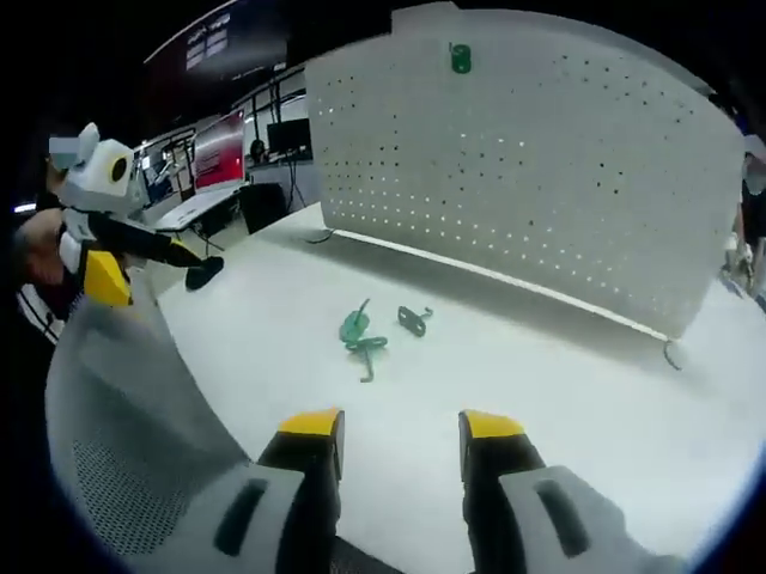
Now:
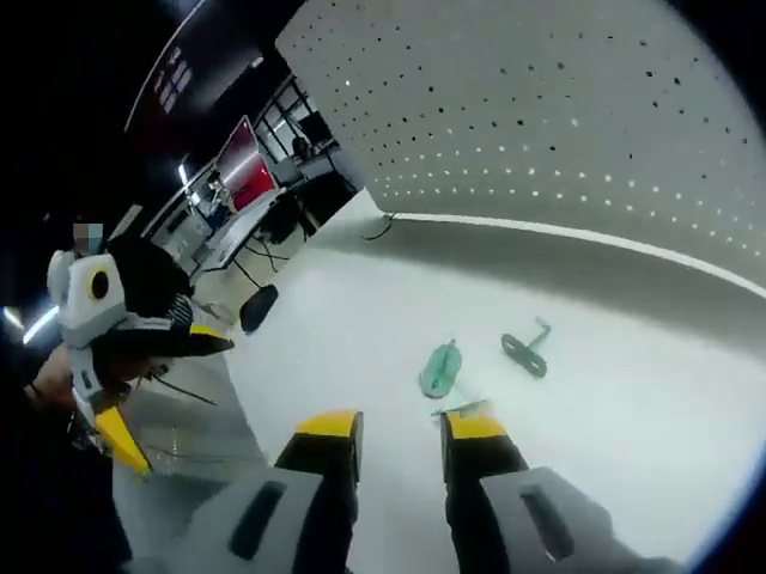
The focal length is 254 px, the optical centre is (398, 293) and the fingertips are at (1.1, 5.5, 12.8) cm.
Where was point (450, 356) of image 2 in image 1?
[361, 317]
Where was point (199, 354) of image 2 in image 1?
[172, 263]
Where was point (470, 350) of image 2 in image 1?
[376, 316]
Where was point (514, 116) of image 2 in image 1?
[460, 182]
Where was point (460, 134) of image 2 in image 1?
[407, 183]
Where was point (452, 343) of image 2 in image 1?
[362, 309]
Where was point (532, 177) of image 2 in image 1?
[458, 226]
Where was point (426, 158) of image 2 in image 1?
[375, 194]
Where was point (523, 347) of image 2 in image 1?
[413, 315]
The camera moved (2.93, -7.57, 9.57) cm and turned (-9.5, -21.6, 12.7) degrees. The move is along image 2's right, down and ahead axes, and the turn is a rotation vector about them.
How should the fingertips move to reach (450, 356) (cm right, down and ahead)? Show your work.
Match in image 1: (361, 317)
Lens distortion: small
Corrected for the turn = (361, 317) rotated by (9.5, 21.6, -12.7) degrees = (459, 271)
Parallax in y = 271 − 356 = -85 px
Pixels from centre = 271 − 293 = -22 px
Depth = (focal length × move down − pixels from centre × move ahead) / parallax = (254 × (-7.57) − (-22) × 9.57) / (-85) = (-1922.78 − (-210.54)) / (-85) = -1712.24 / (-85) = 20.1 cm
Right of the camera ≈ 4.3 cm
Down from the camera ≈ 5.2 cm
From the fingertips = (right, down, depth) − fingertips = (4.3, 5.2, 20.1) − (1.1, 5.5, 12.8) = (3.2, -0.3, 7.3) cm
Between the fingers? no
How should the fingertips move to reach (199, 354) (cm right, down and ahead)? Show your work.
Match in image 1: (172, 263)
Lens distortion: too large to triangulate
Estimated depth ≈ 18.0 cm
Right of the camera ≈ -18.9 cm
Down from the camera ≈ 5.8 cm
From the fingertips = (right, down, depth) − fingertips = (-18.9, 5.8, 18.0) − (1.1, 5.5, 12.8) = (-20.0, 0.3, 5.2) cm
Between the fingers? no
